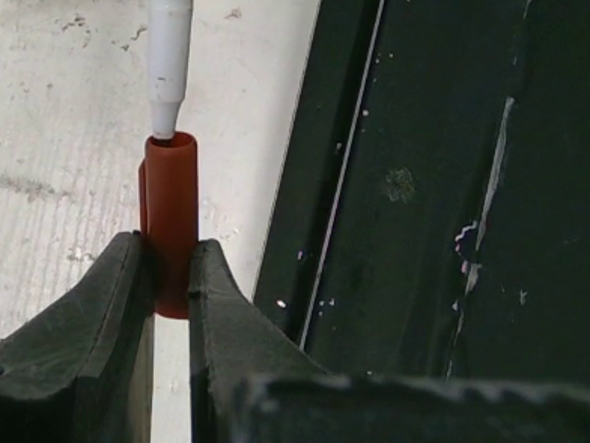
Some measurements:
Camera-to-red cap at (167, 214) range, in cm?
13.6

Camera-to-point at (374, 253) range, in cm?
30.1

Camera-to-black rail at (492, 95) range, in cm?
30.7

Camera-to-point at (529, 32) range, in cm?
31.0

Camera-to-point at (286, 164) range, in cm?
29.7

Camera-to-point at (131, 384) range, in cm?
8.5

What distance separates the point at (327, 240) from the camera, in cm?
30.0

